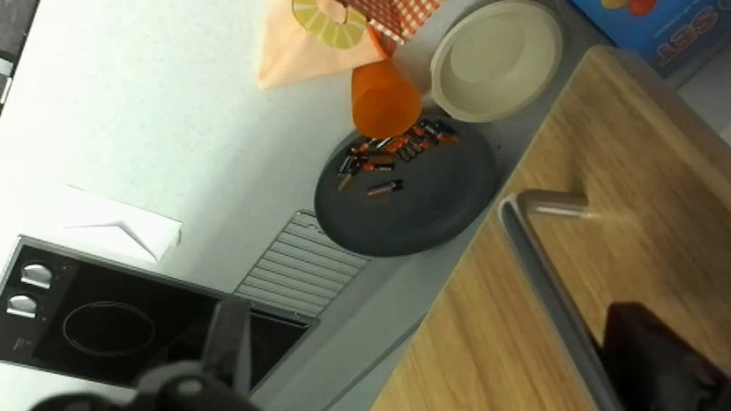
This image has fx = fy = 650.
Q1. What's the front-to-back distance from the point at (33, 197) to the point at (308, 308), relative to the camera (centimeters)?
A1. Along the optical axis, the point at (308, 308) is offset behind the point at (33, 197) by 28.3 cm.

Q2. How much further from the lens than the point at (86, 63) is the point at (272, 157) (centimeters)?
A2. The camera's distance to the point at (272, 157) is greater than its distance to the point at (86, 63) by 14.9 cm.

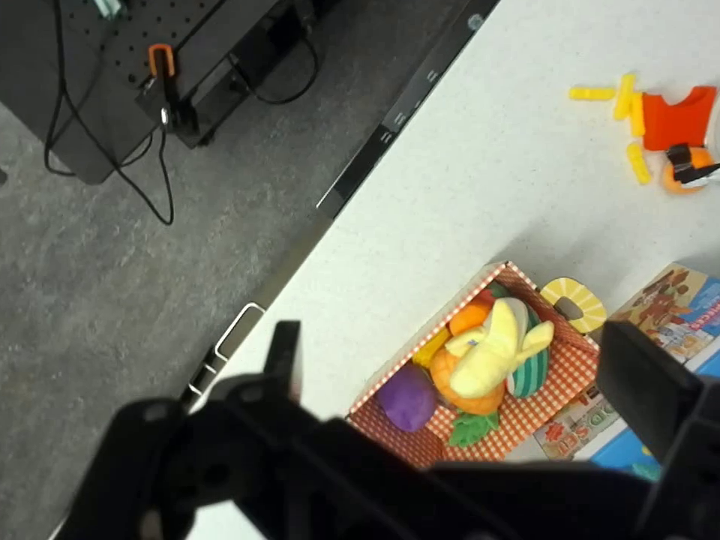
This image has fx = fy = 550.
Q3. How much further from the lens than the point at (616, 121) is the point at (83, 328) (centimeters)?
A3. The camera's distance to the point at (83, 328) is greater than its distance to the point at (616, 121) by 92.7 cm.

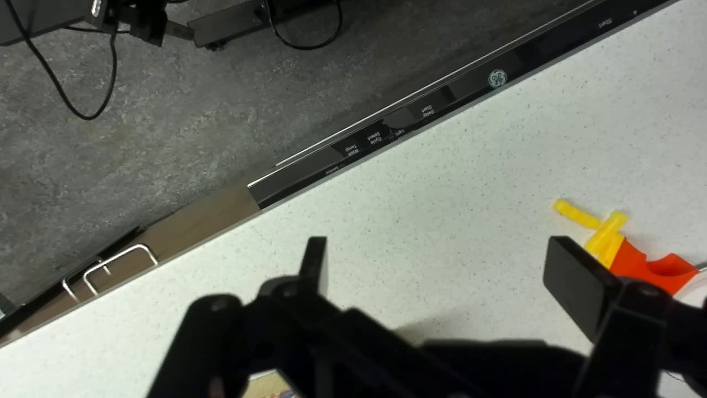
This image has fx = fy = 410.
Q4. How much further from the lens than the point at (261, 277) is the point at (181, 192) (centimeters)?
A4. The camera's distance to the point at (181, 192) is greater than its distance to the point at (261, 277) by 83.5 cm.

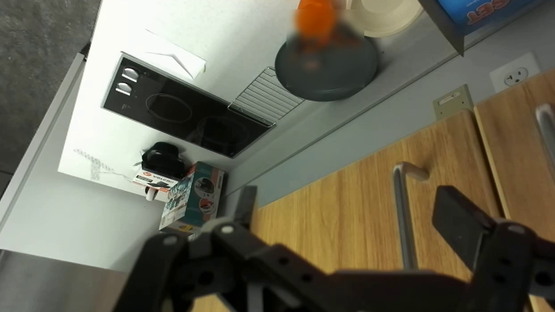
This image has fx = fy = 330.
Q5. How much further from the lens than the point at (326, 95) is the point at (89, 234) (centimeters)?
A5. The camera's distance to the point at (89, 234) is greater than its distance to the point at (326, 95) by 62.0 cm.

